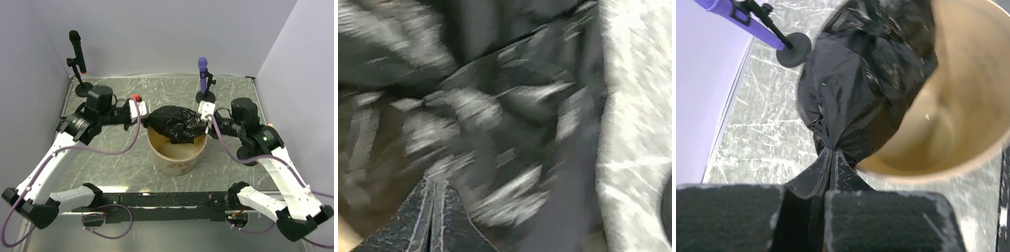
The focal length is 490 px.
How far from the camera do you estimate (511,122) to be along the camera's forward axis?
0.177 metres

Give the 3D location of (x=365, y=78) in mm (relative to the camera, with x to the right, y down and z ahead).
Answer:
(-53, -18, 180)

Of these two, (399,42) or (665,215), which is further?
(665,215)

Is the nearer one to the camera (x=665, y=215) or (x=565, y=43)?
(x=565, y=43)

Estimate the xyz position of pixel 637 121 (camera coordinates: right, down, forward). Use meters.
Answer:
(0.144, -0.005, 0.552)

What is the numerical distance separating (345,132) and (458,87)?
0.157ft

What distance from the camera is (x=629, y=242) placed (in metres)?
0.517

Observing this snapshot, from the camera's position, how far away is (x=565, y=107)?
179 mm

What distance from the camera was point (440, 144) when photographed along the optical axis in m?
0.175

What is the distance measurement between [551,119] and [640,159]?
389mm

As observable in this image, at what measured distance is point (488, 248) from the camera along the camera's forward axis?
9.2cm

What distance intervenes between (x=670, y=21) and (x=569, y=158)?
47.4cm

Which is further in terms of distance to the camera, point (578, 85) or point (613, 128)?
point (613, 128)

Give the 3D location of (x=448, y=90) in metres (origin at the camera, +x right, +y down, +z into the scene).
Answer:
(-0.021, -0.013, 0.178)

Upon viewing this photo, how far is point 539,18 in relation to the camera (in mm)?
183

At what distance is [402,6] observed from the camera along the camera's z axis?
0.587ft

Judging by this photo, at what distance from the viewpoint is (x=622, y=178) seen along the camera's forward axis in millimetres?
529

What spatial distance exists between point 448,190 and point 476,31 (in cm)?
6.8

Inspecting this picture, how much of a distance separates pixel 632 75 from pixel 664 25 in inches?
3.28

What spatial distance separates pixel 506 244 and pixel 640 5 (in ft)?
1.577

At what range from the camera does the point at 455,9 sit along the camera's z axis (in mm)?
175
